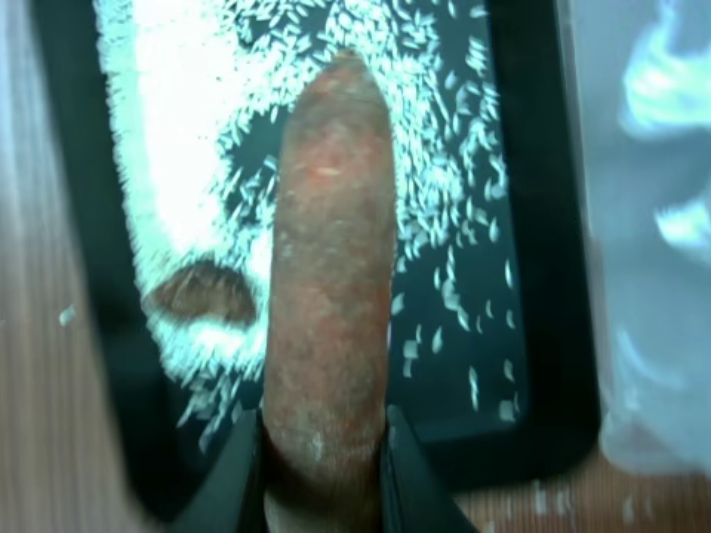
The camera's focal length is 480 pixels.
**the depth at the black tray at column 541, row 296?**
The black tray at column 541, row 296 appears at a camera distance of 8.3 inches.

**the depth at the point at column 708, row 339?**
The point at column 708, row 339 appears at a camera distance of 8.9 inches.

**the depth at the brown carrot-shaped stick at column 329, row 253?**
The brown carrot-shaped stick at column 329, row 253 appears at a camera distance of 2.8 inches.

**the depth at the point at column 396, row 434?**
The point at column 396, row 434 appears at a camera distance of 2.9 inches.

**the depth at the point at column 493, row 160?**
The point at column 493, row 160 appears at a camera distance of 8.5 inches.

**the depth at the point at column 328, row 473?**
The point at column 328, row 473 appears at a camera distance of 2.8 inches.

